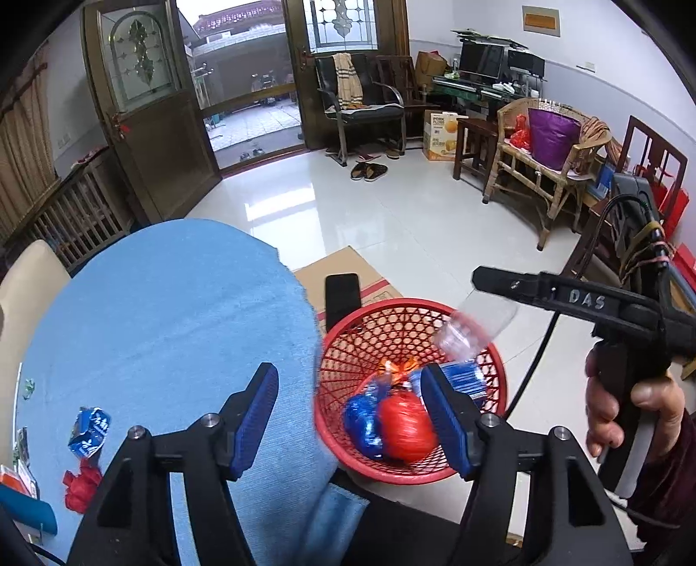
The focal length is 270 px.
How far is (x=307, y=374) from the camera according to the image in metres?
0.264

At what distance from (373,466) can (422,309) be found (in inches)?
8.68

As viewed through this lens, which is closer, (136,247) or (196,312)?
(196,312)

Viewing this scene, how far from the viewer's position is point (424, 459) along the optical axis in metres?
0.262

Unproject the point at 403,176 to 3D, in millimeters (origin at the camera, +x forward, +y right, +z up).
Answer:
(1797, 412, 900)

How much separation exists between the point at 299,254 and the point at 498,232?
44.23 inches

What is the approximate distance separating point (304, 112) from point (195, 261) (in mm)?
2365

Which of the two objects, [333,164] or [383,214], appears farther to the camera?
[333,164]

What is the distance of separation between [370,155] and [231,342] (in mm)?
2262

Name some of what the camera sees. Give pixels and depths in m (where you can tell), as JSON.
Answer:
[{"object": "red scrap", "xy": [81, 483]}, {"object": "blue-clothed table", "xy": [165, 322], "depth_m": 0.320}, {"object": "blue wrapper", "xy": [89, 431]}, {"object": "red mesh basket", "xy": [487, 379]}, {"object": "red plastic bag", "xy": [407, 429], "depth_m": 0.254}]

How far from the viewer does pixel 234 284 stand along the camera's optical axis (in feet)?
1.155

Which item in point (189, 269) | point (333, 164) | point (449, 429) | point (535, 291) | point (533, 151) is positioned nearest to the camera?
point (449, 429)

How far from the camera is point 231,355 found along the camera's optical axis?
0.280 metres

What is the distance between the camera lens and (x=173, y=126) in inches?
54.86

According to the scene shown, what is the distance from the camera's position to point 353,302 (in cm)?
53.4

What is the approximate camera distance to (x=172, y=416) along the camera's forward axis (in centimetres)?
23.2

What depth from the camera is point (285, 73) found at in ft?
6.002

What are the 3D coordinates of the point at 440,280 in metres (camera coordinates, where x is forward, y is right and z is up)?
(1.132, 0.413, 0.084)
